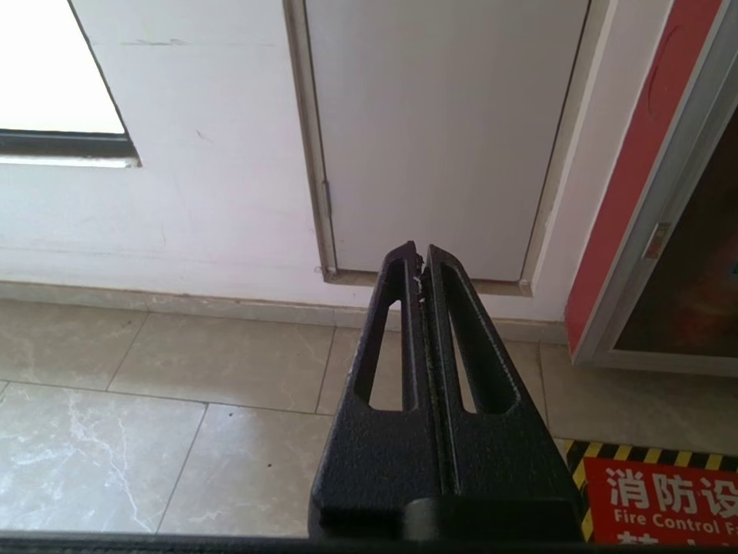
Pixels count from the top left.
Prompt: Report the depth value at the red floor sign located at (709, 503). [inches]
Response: 43.9 inches

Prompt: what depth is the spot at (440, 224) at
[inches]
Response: 49.0 inches

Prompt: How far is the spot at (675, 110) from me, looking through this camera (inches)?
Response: 30.4 inches

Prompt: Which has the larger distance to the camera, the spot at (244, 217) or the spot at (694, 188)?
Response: The spot at (244, 217)

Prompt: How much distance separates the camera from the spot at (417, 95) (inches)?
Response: 40.0 inches

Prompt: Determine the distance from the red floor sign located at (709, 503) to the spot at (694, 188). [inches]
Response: 29.9 inches

